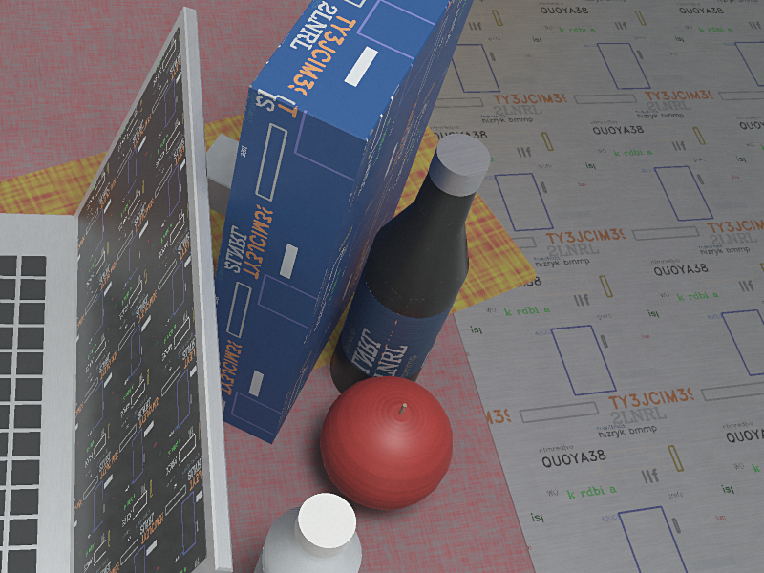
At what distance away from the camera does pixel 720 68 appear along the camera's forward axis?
99.24 inches

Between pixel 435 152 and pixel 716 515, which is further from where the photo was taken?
pixel 716 515

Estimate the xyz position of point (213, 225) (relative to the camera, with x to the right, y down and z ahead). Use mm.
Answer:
(-123, -44, 846)

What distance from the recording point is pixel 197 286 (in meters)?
0.564

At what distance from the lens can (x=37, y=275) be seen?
775mm

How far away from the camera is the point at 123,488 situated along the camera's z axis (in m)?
0.607

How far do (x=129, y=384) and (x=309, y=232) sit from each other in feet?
0.455

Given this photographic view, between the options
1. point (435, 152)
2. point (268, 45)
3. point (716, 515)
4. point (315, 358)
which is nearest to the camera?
point (435, 152)

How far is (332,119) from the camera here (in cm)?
51.9

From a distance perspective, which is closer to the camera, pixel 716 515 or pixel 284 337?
pixel 284 337

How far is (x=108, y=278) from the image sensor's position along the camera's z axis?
70.5 centimetres

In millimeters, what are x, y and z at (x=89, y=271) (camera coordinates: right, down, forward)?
(-189, -10, 747)

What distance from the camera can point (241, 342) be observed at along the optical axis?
67.9cm

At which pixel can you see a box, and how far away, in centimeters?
(319, 186), 55.2 centimeters

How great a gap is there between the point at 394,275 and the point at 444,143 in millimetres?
92

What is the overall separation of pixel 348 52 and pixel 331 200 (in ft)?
0.231

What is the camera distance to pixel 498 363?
194.4cm

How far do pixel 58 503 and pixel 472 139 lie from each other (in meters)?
0.325
